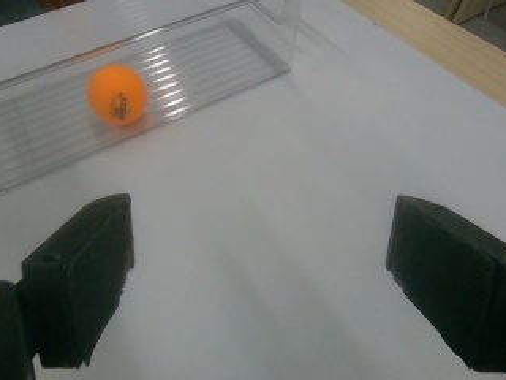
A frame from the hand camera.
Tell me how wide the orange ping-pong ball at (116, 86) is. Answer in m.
0.039 metres

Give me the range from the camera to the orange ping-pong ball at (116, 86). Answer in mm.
227 millimetres

